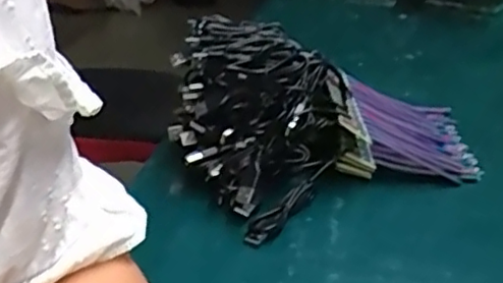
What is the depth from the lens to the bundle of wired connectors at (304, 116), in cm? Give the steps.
Edge pixels: (167, 133), (460, 136)
True span parallel to the image plane ≈ 27.0 cm
Apparent span = √((460 − 167)² + (136 − 133)²) = 293 px
Focal length ≈ 660 px
Depth = focal length × true span ÷ apparent span = 660 × 27.0 ÷ 293 = 60.8 cm
